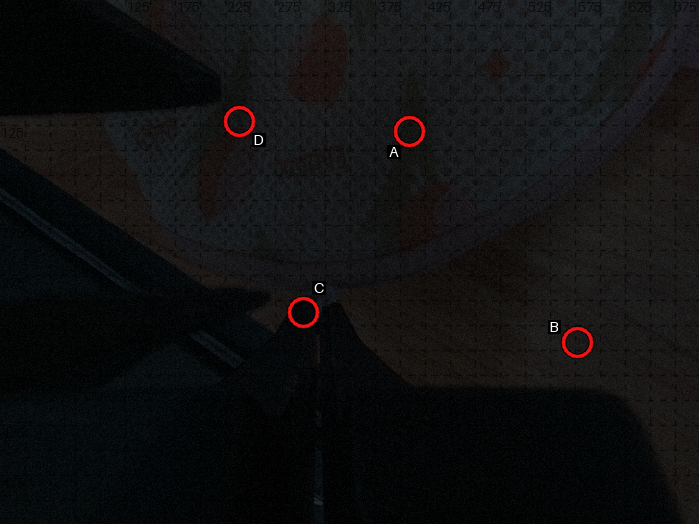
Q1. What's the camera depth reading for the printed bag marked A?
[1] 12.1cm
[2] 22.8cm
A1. 1

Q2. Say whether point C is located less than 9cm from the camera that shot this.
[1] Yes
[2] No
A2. 2

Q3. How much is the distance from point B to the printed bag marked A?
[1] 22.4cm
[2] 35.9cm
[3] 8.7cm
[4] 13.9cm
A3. 3

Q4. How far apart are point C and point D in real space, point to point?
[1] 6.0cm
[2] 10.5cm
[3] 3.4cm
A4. 1

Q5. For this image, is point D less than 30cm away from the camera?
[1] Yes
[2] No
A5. 1

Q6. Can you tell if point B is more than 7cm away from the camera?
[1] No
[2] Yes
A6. 2

